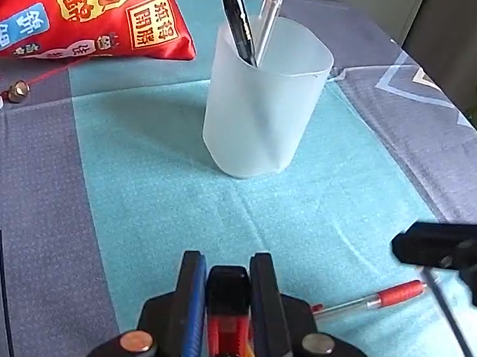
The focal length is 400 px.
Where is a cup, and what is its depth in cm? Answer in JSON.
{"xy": [264, 103], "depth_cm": 24.0}
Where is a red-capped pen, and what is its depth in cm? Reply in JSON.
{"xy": [369, 300], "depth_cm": 23.9}
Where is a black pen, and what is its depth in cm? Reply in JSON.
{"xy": [238, 18], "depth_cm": 24.8}
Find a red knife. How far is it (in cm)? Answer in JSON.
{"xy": [228, 352], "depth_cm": 12.4}
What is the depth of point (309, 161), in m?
0.319
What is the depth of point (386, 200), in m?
0.304
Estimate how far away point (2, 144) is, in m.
0.269
